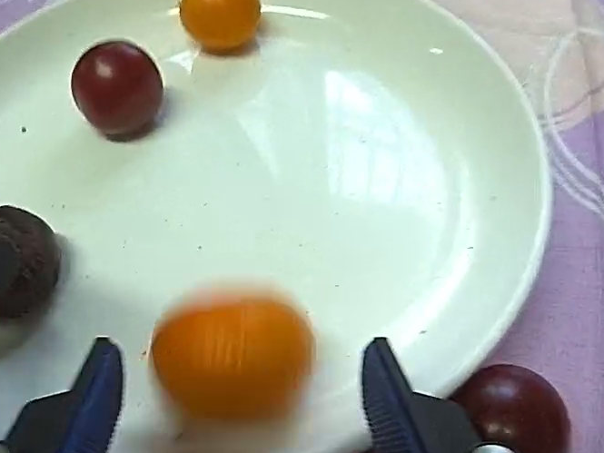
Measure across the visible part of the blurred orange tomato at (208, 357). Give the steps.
True span ≈ 4.5 cm
Edges: (146, 357), (315, 357)
Span in the image = 315 - 146 = 169 px
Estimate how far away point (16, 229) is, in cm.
17.9
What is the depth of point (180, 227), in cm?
20.6
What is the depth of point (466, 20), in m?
0.268
